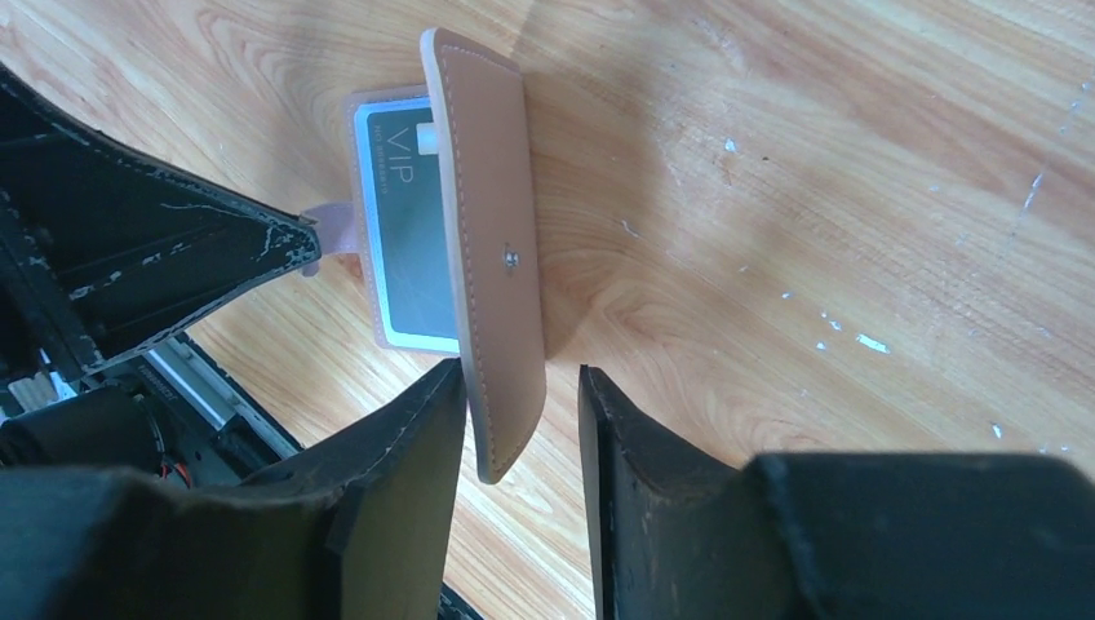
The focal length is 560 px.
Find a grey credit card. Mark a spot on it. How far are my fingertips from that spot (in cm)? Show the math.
Where the fingertips would meet: at (519, 374), depth ≈ 14.9 cm
Grey credit card: at (393, 123), depth ≈ 20.0 cm
Forward = object depth - fingertip depth = 20.0 - 14.9 = 5.1 cm
Right of the fingertips ≈ -4.8 cm
Down from the fingertips ≈ -8.4 cm
Straight-line distance = √(forward² + right² + down²) = √(5.1² + (-4.8)² + (-8.4)²) = 10.9 cm
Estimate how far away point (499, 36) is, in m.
0.185
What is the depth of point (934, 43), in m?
0.134
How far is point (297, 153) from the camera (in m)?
0.241
